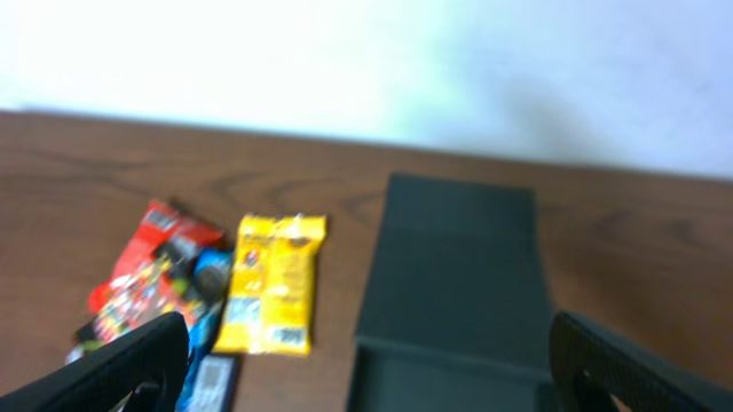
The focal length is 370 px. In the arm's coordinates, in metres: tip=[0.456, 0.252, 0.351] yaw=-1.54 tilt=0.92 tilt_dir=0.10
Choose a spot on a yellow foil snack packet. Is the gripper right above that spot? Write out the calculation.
Yellow foil snack packet: at (266, 322)
Where the gripper would land: (395, 388)
Gap right in the picture ~ -0.146 m
Gap up in the picture ~ 0.068 m
Picture right, in the arm's axes = (cos(yaw), sin(yaw)) = (cos(-1.54), sin(-1.54)) = (0.031, -1.000)
Picture up, in the arm's axes = (-sin(yaw), cos(yaw)) = (1.000, 0.031)
Move = gap right * picture right + gap up * picture up = -0.146 * (0.031, -1.000) + 0.068 * (1.000, 0.031) = (0.063, 0.148) m
New position = tip + move = (0.456, 0.252) + (0.063, 0.148) = (0.519, 0.400) m
Distance to move = sqrt(0.063**2 + 0.148**2) = 0.161 m
Lined up (within 0.02 m)? 0.161 >= 0.02, so no
